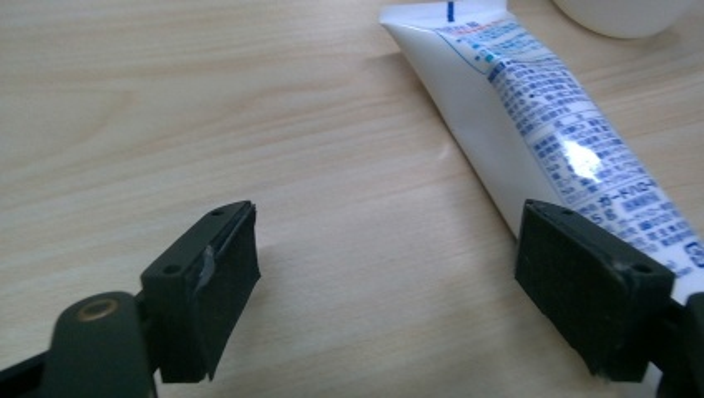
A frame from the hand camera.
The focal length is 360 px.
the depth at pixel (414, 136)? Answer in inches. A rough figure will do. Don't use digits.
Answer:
six inches
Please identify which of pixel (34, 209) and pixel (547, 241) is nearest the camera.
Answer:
pixel (547, 241)
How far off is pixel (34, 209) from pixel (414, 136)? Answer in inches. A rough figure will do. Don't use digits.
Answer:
five inches
